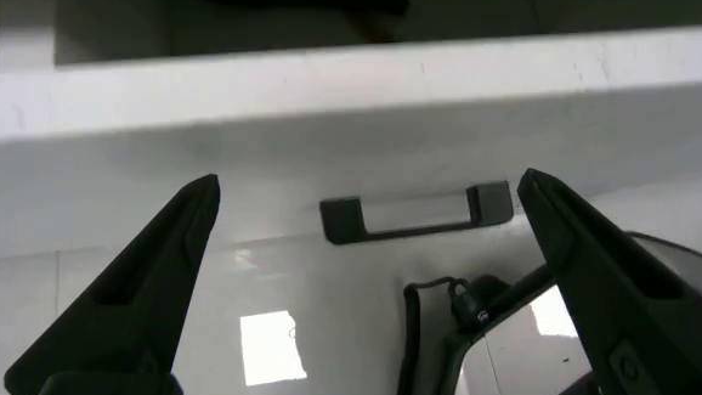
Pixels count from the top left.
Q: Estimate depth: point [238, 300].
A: 59.4 centimeters
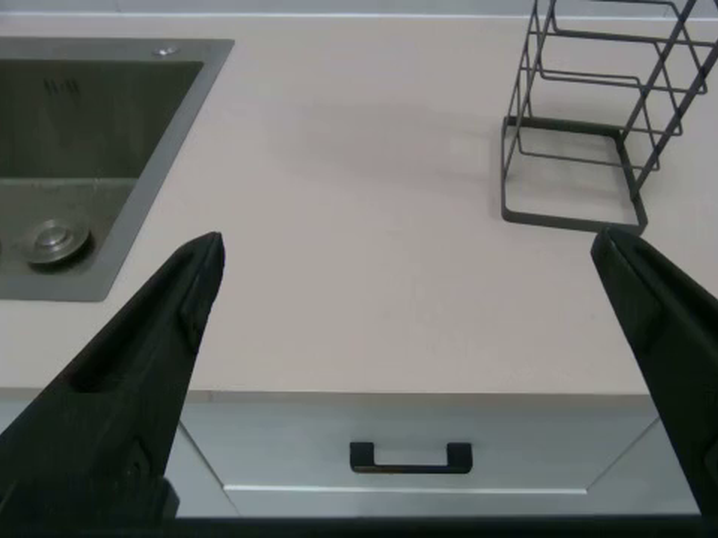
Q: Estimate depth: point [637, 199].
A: 42.3 centimeters
